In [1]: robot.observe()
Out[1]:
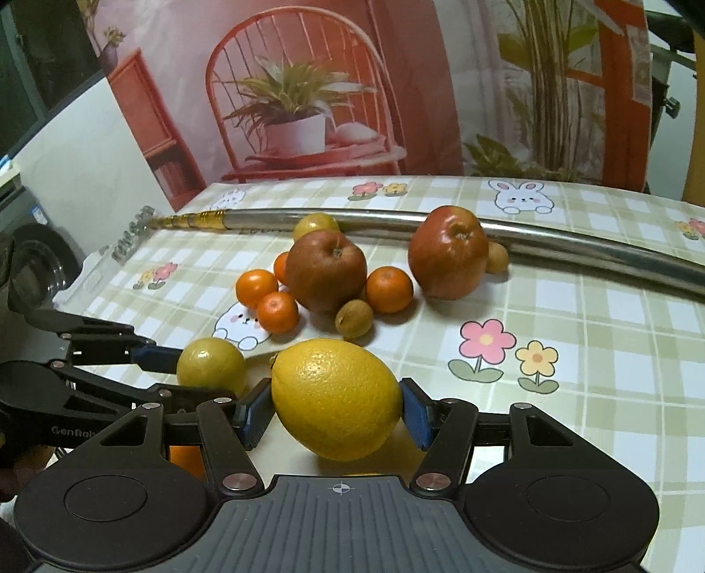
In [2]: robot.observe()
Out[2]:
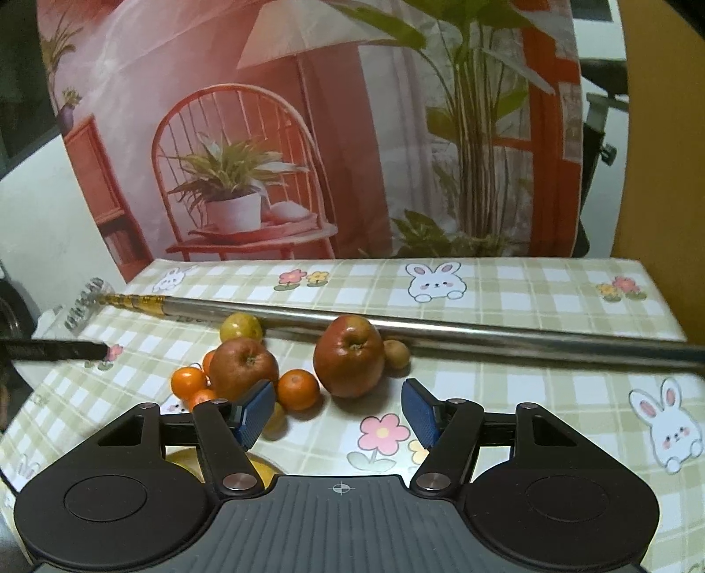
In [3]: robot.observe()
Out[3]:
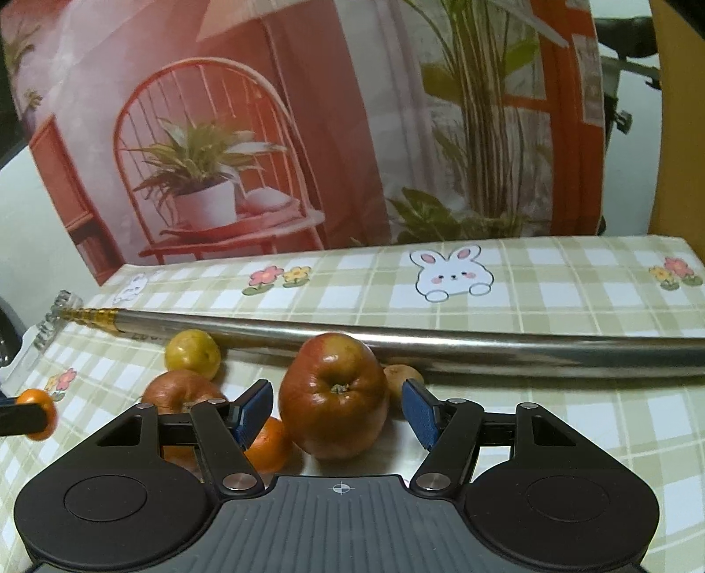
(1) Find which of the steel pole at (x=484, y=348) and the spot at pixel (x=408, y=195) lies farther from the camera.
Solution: the spot at pixel (x=408, y=195)
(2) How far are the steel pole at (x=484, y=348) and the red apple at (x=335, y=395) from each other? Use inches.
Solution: 4.1 inches
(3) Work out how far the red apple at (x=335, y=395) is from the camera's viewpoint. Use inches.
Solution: 6.2 inches
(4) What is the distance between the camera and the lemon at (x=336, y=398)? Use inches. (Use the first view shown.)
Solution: 4.8 inches
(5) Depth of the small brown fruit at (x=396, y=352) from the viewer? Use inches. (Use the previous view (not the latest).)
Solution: 12.0 inches
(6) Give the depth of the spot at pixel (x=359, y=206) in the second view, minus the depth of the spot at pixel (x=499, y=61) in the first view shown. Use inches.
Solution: 10.1 inches
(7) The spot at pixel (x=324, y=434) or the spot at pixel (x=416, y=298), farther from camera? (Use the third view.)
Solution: the spot at pixel (x=416, y=298)
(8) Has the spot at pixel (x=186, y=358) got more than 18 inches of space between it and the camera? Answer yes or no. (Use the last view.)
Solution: no
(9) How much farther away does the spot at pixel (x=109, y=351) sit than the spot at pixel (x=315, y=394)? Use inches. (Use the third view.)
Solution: 7.7 inches
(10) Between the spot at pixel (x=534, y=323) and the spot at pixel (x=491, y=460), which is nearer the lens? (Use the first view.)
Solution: the spot at pixel (x=491, y=460)
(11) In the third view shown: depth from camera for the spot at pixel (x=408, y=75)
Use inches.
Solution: 15.2 inches
